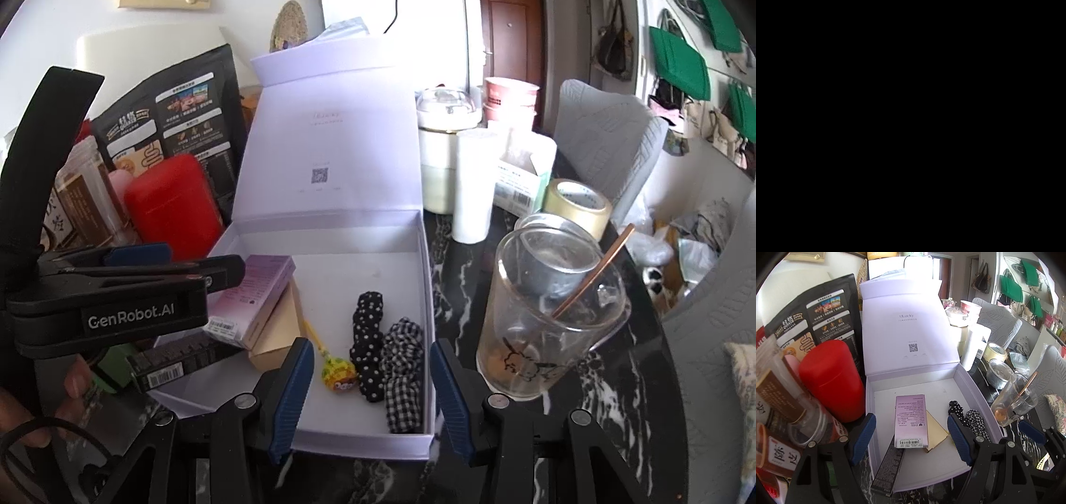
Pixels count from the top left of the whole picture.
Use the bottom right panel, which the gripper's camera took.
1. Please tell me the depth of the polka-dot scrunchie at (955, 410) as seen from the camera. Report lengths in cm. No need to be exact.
22 centimetres.
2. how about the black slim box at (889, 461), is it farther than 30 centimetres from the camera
No.
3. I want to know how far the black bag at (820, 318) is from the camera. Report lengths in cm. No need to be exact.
16 centimetres.
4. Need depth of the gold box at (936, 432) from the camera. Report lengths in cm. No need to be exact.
18 centimetres.
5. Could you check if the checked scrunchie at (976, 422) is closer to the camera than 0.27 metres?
Yes.
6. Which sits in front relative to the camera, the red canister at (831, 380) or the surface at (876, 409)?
The red canister at (831, 380).
